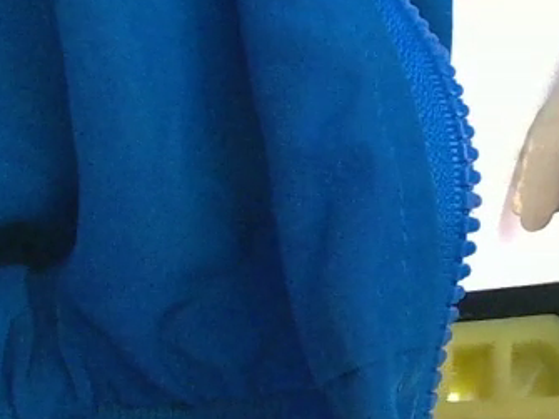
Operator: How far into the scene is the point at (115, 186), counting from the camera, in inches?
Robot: about 4.3 inches
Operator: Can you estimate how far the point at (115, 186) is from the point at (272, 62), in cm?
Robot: about 3.3 centimetres
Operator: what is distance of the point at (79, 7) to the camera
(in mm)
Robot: about 103 millimetres
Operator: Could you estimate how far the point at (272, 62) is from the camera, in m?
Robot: about 0.095 metres
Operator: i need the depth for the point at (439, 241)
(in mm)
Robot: about 94 millimetres
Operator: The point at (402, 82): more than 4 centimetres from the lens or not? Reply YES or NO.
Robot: YES
